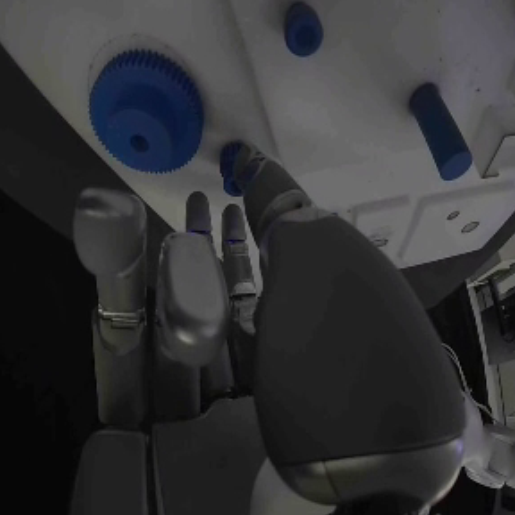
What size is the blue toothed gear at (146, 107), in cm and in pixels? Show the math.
Physical size ≈ 5.1 cm
Opposite edges: (146, 50), (146, 170)
Apparent size = 170 - 50 = 120 px
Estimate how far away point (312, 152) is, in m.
0.131
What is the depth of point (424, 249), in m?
0.272
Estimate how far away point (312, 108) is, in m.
0.107
